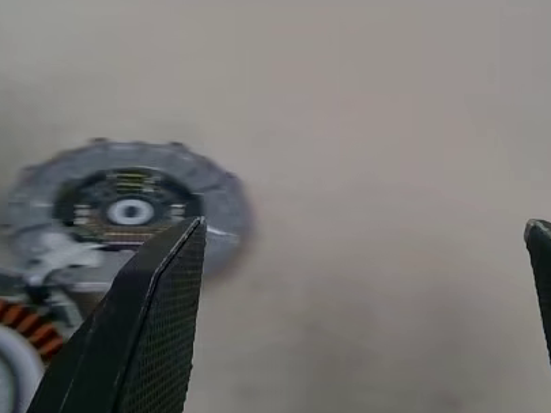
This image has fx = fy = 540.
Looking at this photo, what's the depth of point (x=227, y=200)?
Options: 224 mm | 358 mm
224 mm
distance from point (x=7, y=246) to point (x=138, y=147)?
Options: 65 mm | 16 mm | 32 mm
65 mm
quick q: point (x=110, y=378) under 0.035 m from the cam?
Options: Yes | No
No
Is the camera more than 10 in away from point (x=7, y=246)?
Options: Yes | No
No
